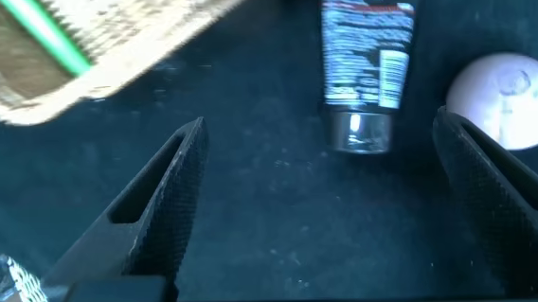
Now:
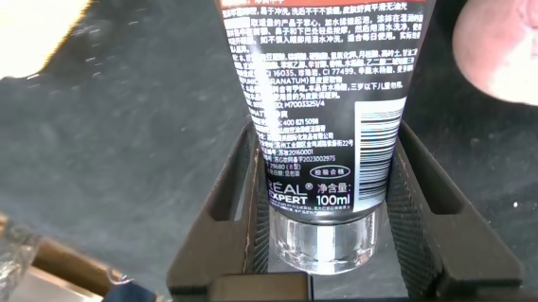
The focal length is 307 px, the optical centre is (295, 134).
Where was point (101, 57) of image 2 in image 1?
[168, 90]
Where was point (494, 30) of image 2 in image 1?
[476, 96]
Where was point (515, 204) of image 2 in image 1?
hidden
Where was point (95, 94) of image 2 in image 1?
[150, 120]
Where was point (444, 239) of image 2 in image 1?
on the gripper
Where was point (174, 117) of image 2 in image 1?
[216, 147]
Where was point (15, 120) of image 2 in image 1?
[62, 138]
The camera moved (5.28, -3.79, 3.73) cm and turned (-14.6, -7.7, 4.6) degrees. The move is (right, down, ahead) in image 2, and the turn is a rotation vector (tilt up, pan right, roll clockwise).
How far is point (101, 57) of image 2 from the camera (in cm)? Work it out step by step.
Same point in image 1: (168, 90)
Lens distortion: small
With the camera's turn undone = (168, 90) rotated by (14.6, 7.7, -4.6) degrees = (201, 19)
Parallax in x = 201 - 101 = 100 px
Pixels from centre = 201 - 295 = -94 px
Depth = (focal length * move right - pixels from centre * move ahead) / parallax = (307 * 5.28 - (-94) * 3.73) / 100 = (1620.96 - (-350.62)) / 100 = 1971.58 / 100 = 19.7 cm
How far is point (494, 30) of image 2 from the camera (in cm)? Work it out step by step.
Same point in image 1: (476, 96)
Lens distortion: small
With the camera's turn undone = (476, 96) rotated by (14.6, 7.7, -4.6) degrees = (547, -16)
Parallax in x = 547 - 494 = 53 px
Pixels from centre = 547 - 295 = 252 px
Depth = (focal length * move right - pixels from centre * move ahead) / parallax = (307 * 5.28 - 252 * 3.73) / 53 = (1620.96 - 939.96) / 53 = 681 / 53 = 12.8 cm
